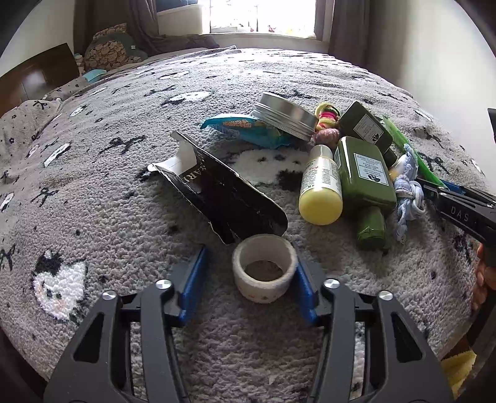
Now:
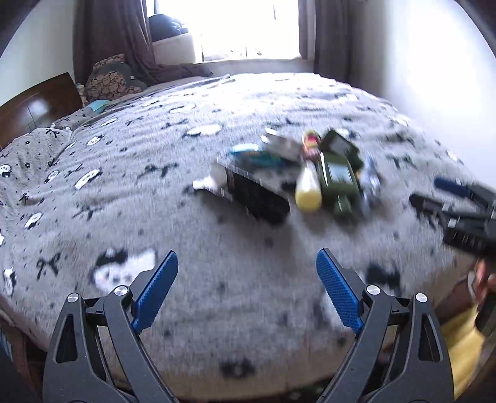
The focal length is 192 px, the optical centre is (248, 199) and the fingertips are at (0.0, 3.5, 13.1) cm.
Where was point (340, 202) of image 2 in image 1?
[369, 217]
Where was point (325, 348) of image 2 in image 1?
out of view
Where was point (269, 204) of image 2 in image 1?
[256, 209]
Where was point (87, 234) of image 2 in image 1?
[35, 225]
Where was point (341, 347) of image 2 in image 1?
out of view
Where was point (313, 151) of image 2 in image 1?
[331, 131]
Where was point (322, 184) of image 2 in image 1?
[344, 184]
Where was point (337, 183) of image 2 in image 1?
[366, 185]
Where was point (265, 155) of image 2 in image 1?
[259, 128]
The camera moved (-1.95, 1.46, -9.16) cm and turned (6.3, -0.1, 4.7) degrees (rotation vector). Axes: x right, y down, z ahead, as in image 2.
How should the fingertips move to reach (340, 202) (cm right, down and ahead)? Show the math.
Same point in image 1: (369, 217)
Lens distortion: too large to triangulate
Depth by eye ≈ 20.3 cm
Right of the camera ≈ 10.7 cm
Down from the camera ≈ 0.4 cm
From the fingertips = (right, down, depth) - fingertips = (10.7, 0.4, 20.3) - (0.0, 3.5, 13.1) = (10.7, -3.1, 7.2) cm
Is that point where the fingertips would close? no
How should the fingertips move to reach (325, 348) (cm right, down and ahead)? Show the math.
Same point in image 1: out of view, so can't triangulate
Depth by eye ≈ 11.9 cm
Right of the camera ≈ 6.7 cm
Down from the camera ≈ 13.0 cm
From the fingertips = (right, down, depth) - fingertips = (6.7, 13.0, 11.9) - (0.0, 3.5, 13.1) = (6.7, 9.5, -1.2) cm
Is that point where the fingertips would close? no
